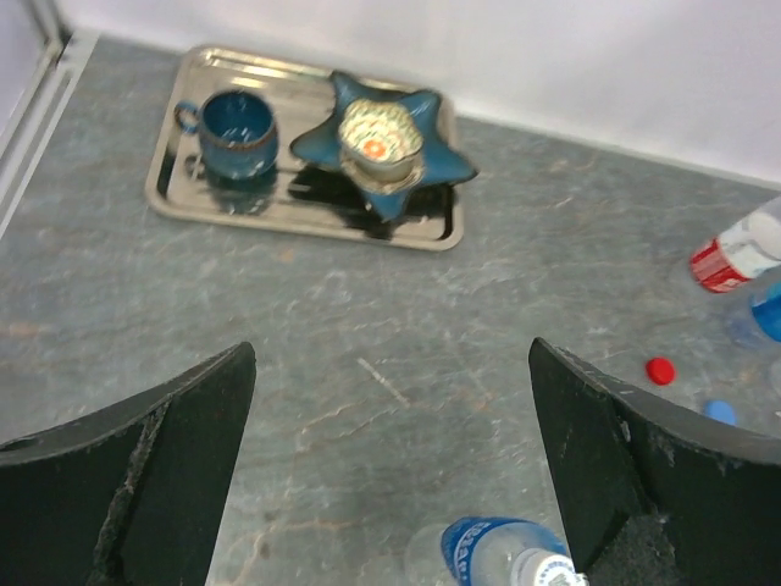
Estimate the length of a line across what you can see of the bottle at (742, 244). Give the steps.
Real size ≈ 6.1 cm
Edge pixels: (731, 226), (760, 274)
Size in the image = √((760 − 731)² + (274 − 226)²) = 56 px
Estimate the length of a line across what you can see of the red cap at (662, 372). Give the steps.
Real size ≈ 3.3 cm
Edge pixels: (650, 360), (671, 381)
Size in the image = √((671 − 650)² + (381 − 360)²) = 30 px
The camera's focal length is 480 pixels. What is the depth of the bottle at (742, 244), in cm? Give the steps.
Depth = focal length × real size / size in the image = 480 × 6.1 / 56 = 52.3 cm
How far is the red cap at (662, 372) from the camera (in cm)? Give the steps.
Depth = focal length × real size / size in the image = 480 × 3.3 / 30 = 52.8 cm
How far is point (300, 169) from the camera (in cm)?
55.7
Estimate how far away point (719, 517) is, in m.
0.063
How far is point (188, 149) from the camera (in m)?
0.530
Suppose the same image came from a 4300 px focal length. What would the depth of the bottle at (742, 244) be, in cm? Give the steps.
Depth = focal length × real size / size in the image = 4300 × 6.1 / 56 = 468.4 cm
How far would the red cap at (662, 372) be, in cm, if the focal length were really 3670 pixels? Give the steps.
Depth = focal length × real size / size in the image = 3670 × 3.3 / 30 = 403.7 cm
